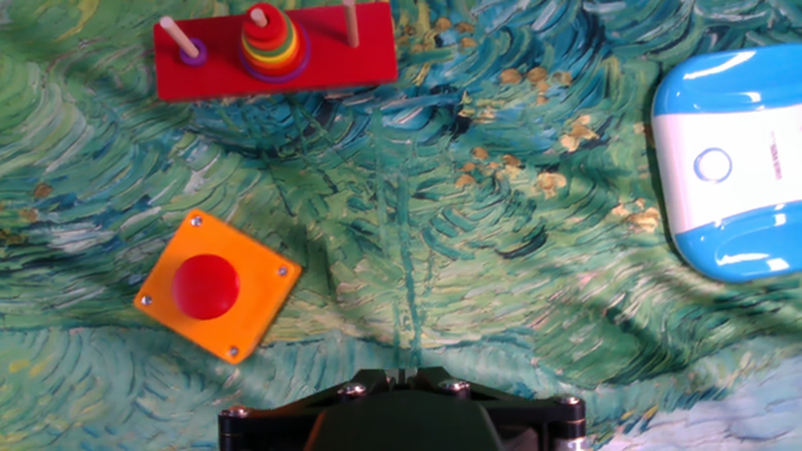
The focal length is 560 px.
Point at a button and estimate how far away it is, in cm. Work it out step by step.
Position in the image: (712, 167)
Endpoints: (700, 179), (726, 153)
Size in pixels = sqrt((726 - 700)**2 + (179 - 153)**2) = 37 px
True size ~ 2.7 cm
Depth = focal length * true size / size in pixels = 560 * 2.7 / 37 = 40.9 cm
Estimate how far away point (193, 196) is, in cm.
43.1
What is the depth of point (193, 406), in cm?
41.9
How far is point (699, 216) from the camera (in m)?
0.421
